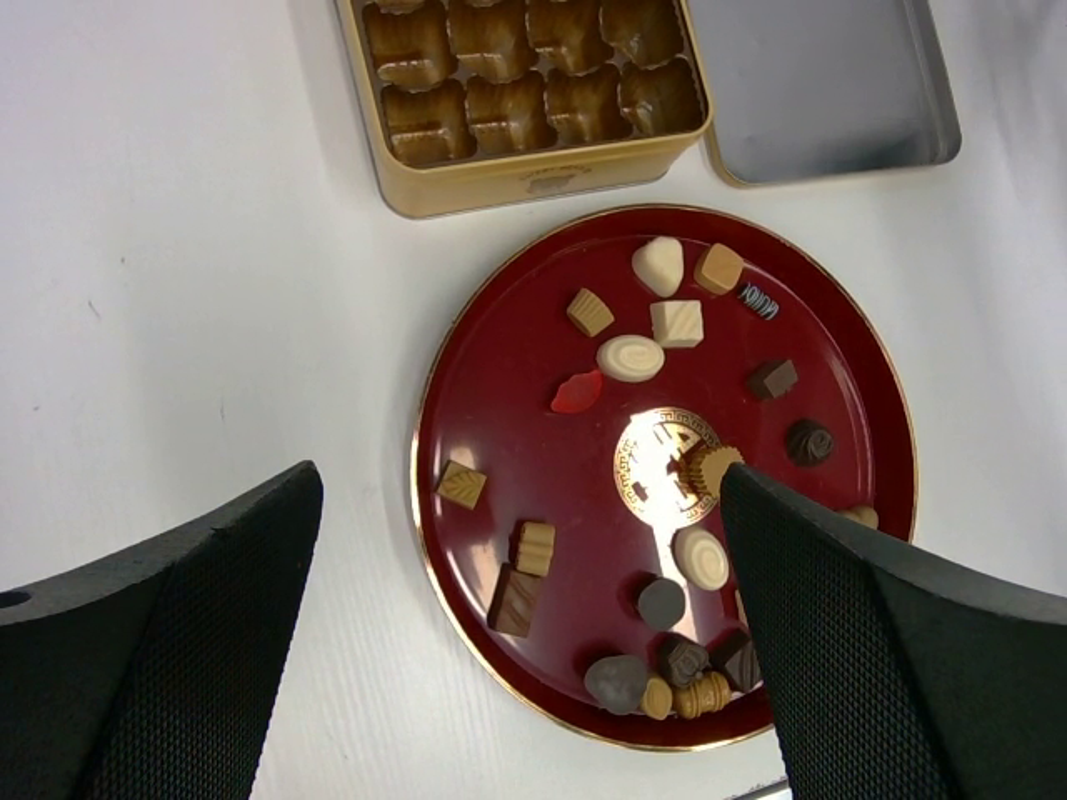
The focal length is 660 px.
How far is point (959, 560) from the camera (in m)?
0.425
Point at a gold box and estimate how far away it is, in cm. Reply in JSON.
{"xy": [497, 100], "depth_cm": 35.9}
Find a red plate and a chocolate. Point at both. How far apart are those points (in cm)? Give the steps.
Red plate: at (554, 470), depth: about 36.5 cm
Chocolate: at (809, 442), depth: about 38.7 cm
Difference across the image: about 15.3 cm
Depth difference = 38.7 - 36.5 = 2.2 cm
Distance = sqrt(difference across the image^2 + depth difference^2) = sqrt(15.3^2 + 2.2^2) = 15.5 cm
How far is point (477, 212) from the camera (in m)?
0.376
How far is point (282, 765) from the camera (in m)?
0.323
